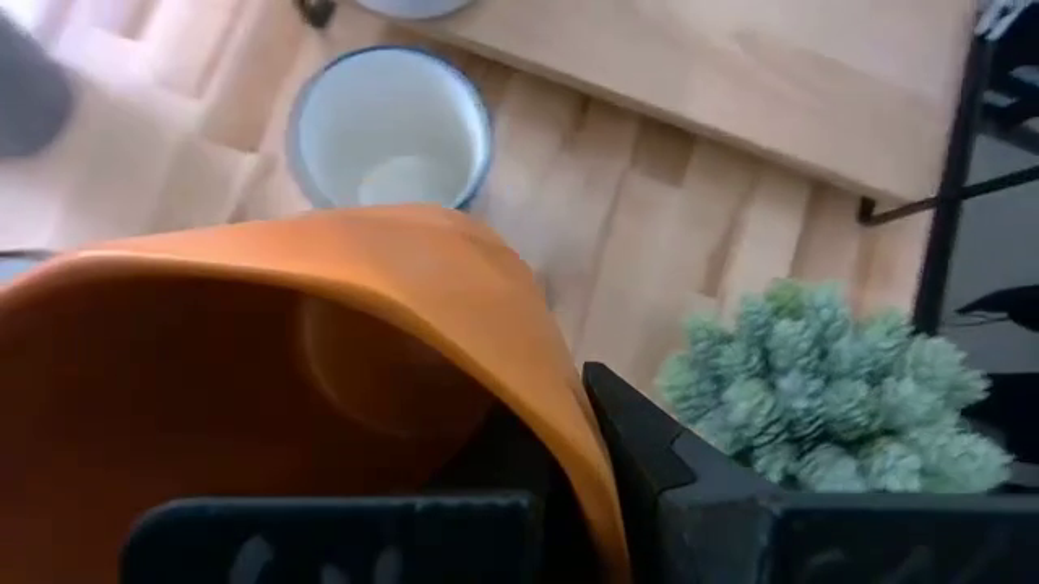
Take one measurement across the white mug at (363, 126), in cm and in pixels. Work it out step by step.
True span: about 8.4 cm
Edge pixels: (289, 126), (489, 128)
Span in pixels = sqrt((489 - 289)^2 + (128 - 126)^2) = 200 px
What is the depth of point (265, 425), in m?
0.131
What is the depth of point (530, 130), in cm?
34.6
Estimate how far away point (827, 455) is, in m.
0.210
